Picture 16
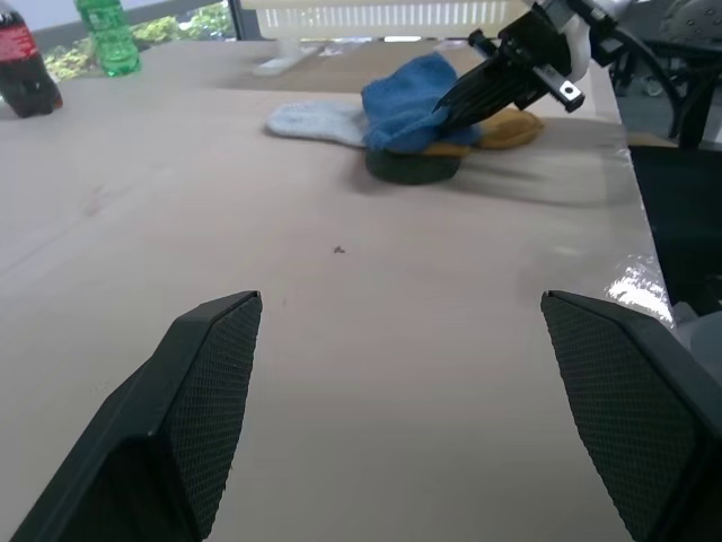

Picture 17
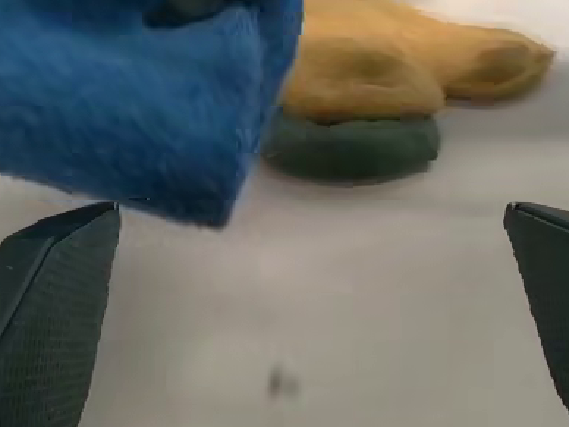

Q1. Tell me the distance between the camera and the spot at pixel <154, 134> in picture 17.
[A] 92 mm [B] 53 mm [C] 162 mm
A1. A

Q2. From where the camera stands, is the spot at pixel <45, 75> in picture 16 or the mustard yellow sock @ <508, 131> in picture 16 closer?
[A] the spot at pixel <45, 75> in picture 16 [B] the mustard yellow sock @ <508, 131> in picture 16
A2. B

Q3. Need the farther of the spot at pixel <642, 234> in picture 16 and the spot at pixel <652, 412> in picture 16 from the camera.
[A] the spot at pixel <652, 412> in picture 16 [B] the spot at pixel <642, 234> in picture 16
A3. B

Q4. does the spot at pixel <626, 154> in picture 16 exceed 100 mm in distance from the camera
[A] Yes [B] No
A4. A

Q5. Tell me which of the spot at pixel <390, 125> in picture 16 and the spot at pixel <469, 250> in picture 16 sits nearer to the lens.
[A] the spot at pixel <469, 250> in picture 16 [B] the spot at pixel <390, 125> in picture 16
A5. A

